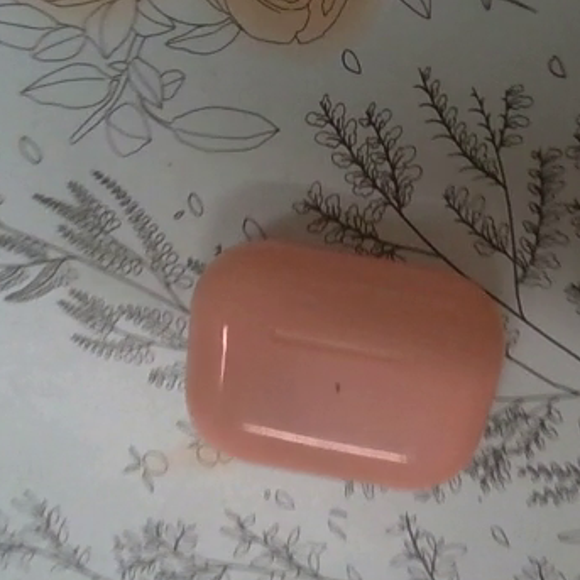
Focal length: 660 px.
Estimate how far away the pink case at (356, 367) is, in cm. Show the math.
Real size ~ 5.7 cm
Endpoints: (189, 337), (494, 393)
Size in pixels = sqrt((494 - 189)**2 + (393 - 337)**2) = 310 px
Distance = focal length * real size / size in pixels = 660 * 5.7 / 310 = 12.1 cm
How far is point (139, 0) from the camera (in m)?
0.121
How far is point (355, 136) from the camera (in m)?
0.126
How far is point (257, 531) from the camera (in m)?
0.156
